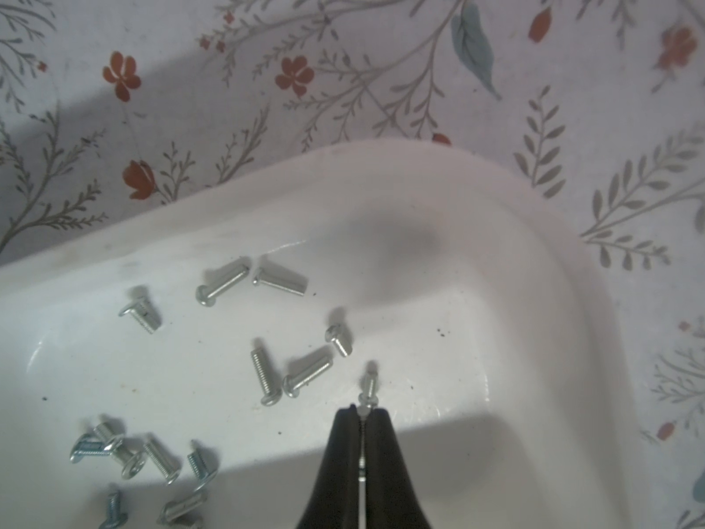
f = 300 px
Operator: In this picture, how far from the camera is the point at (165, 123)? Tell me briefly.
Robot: From the lens, the point at (165, 123) is about 12.7 centimeters away.
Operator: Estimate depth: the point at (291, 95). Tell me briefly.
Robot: In camera coordinates, the point at (291, 95) has a depth of 11.9 centimeters.
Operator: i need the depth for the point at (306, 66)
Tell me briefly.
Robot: The range from the camera to the point at (306, 66) is 11.6 centimeters.
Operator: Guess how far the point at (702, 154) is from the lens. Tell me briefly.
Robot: The point at (702, 154) has a depth from the camera of 10.5 centimeters.
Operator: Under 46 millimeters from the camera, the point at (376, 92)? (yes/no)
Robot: no
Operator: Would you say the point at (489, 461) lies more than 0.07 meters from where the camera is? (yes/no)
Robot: yes
